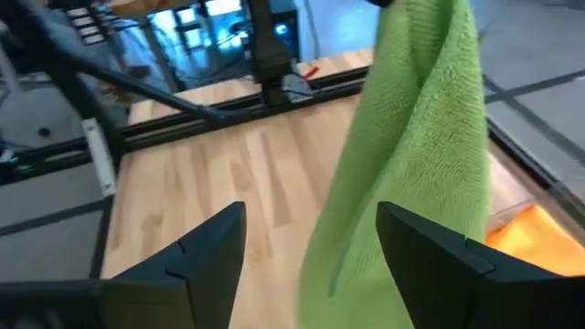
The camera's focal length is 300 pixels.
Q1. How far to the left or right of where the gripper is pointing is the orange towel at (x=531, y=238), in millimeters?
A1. Right 299 mm

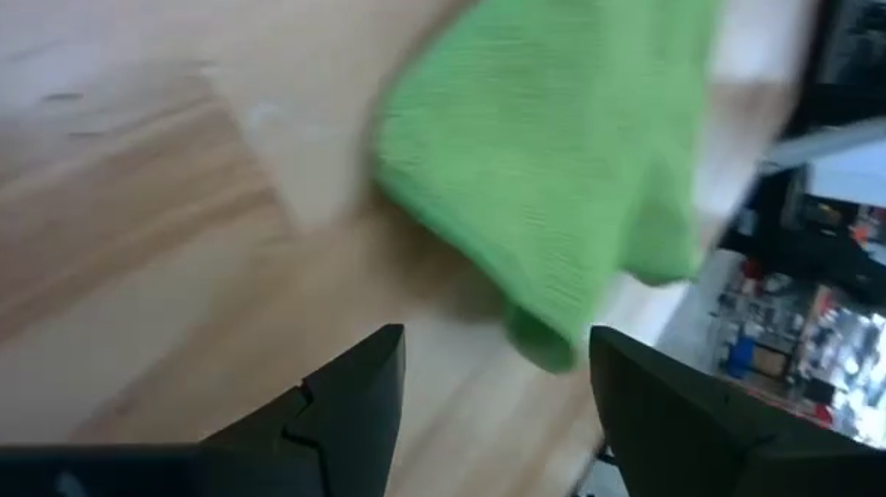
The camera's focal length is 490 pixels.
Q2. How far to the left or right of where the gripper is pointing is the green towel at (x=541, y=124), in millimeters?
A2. Right 14 mm

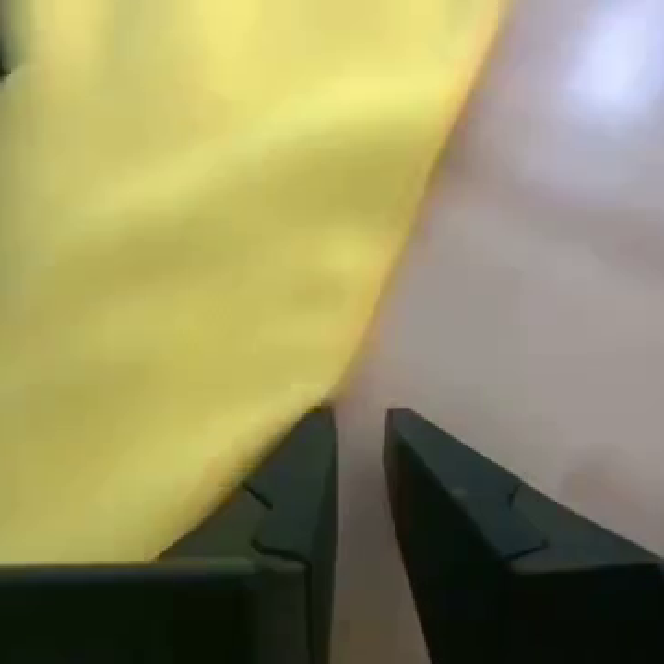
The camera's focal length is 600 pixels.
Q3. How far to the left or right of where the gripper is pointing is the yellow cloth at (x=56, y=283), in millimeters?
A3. Left 66 mm

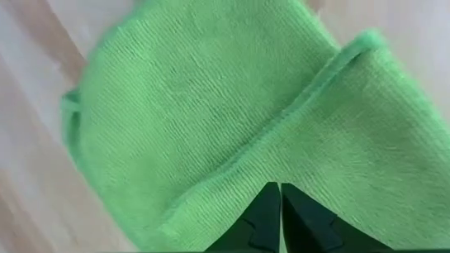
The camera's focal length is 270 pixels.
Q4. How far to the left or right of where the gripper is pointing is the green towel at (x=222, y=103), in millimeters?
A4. Left 31 mm

